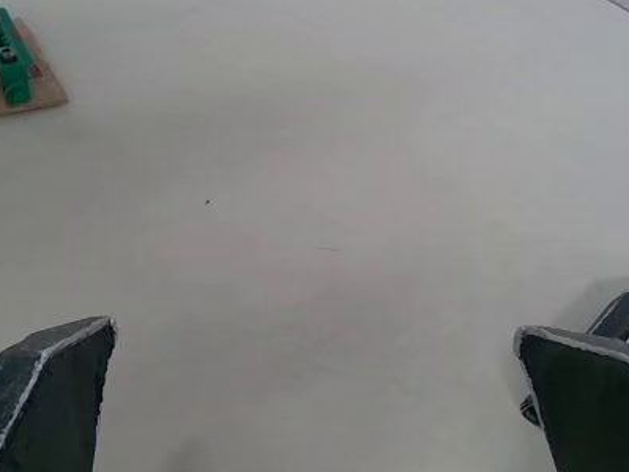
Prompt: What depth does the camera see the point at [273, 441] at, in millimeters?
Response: 125 mm

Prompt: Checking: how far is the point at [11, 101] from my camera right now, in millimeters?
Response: 191 mm

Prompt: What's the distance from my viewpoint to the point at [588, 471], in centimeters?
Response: 8.4 cm

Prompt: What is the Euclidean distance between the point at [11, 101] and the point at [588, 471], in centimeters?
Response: 18.5 cm

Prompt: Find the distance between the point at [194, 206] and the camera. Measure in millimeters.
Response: 170 mm

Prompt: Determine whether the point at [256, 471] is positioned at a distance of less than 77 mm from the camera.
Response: no

